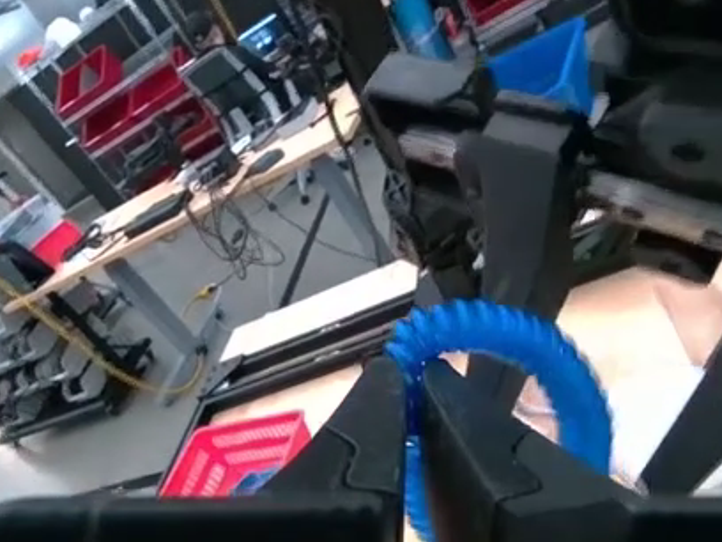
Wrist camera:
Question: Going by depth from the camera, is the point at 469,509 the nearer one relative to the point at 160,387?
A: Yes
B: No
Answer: A

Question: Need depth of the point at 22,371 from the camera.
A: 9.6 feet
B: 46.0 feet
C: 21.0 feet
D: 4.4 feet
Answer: A

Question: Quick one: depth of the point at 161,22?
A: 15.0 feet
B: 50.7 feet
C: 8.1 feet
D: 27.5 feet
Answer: A

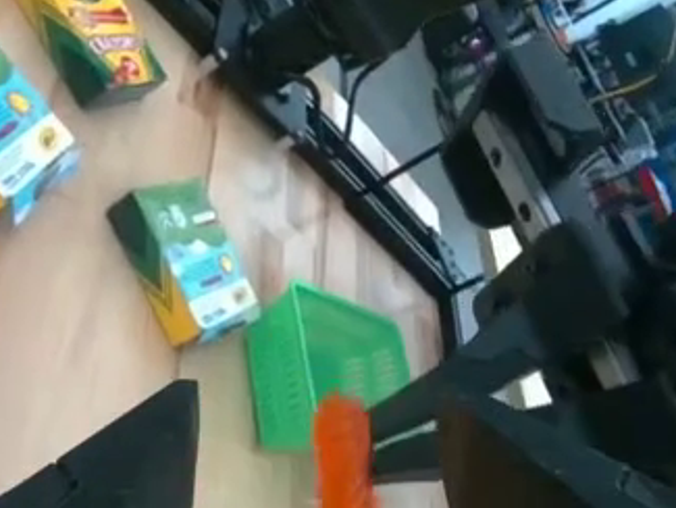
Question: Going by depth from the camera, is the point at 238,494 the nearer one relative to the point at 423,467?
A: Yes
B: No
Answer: B

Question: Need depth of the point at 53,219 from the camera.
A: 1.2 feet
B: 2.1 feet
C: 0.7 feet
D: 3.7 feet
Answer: A

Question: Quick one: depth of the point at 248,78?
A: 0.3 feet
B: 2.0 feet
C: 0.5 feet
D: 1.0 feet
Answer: B

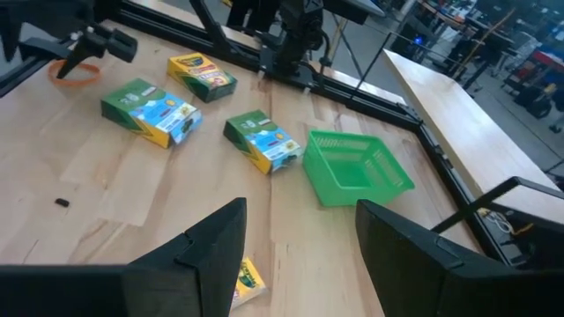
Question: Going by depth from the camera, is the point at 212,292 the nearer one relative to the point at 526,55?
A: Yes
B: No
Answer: A

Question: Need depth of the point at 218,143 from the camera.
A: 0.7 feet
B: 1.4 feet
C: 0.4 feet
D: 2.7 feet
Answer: B

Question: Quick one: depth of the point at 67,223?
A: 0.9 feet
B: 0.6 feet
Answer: A

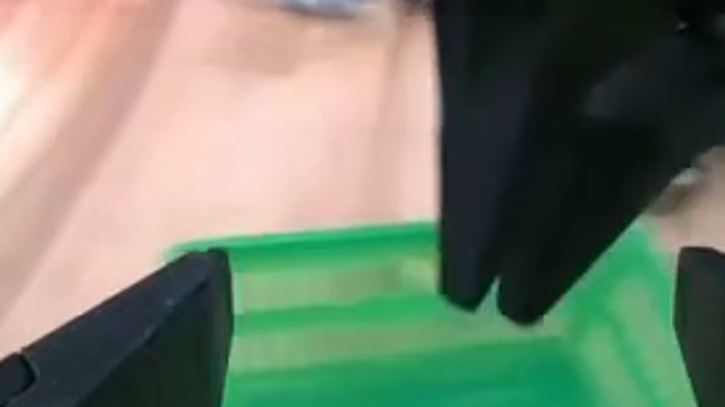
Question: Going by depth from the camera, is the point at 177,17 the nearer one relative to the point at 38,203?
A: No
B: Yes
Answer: A

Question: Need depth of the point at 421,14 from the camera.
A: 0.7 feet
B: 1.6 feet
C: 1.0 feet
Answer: B

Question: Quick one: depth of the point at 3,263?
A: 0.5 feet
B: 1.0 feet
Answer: B

